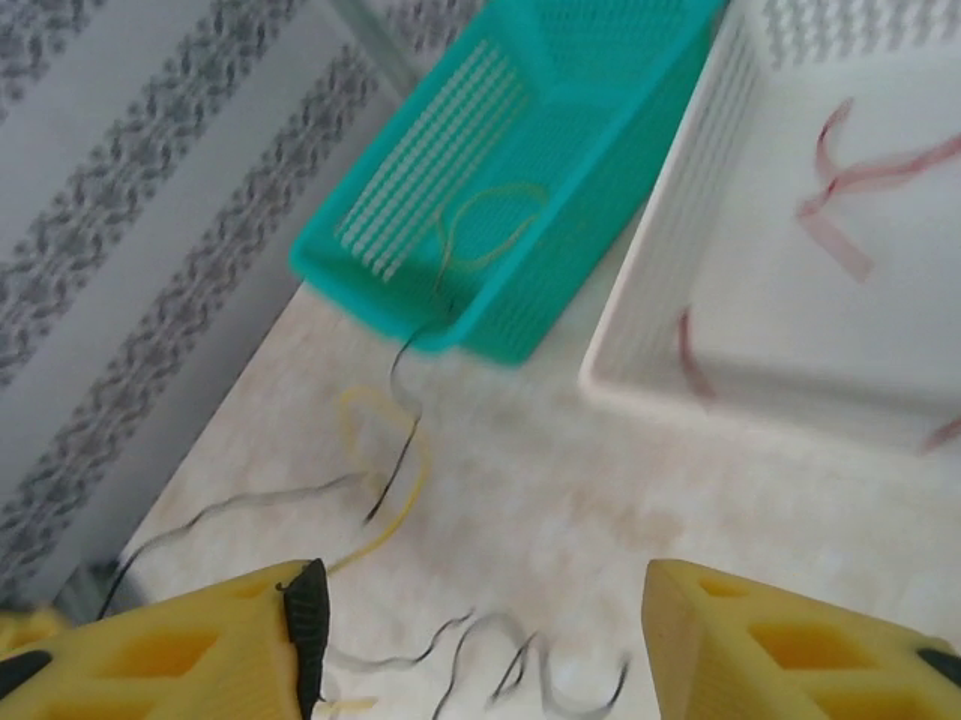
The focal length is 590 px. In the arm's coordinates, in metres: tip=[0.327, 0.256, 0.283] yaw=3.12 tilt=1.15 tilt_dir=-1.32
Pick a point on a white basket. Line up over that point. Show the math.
White basket: at (799, 344)
Going straight down, the gripper lands at: (774, 719)
Offset right in the picture ≈ 0.070 m
Offset up in the picture ≈ 0.193 m
Picture right, in the arm's axes = (cos(yaw), sin(yaw)) = (cos(3.12), sin(3.12)) = (-1.000, 0.022)
Picture up, in the arm's axes = (-sin(yaw), cos(yaw)) = (-0.022, -1.000)
Move = offset right × picture right + offset up × picture up = 0.070 × (-1.000, 0.022) + 0.193 × (-0.022, -1.000) = (-0.074, -0.191) m
Goal = tip + move = (0.327, 0.256) + (-0.074, -0.191) = (0.253, 0.065) m
Length of the move = √((-0.074)² + (-0.191)²) = 0.205 m
Already lined up (within 0.02 m)? 0.205 ≥ 0.02, so no
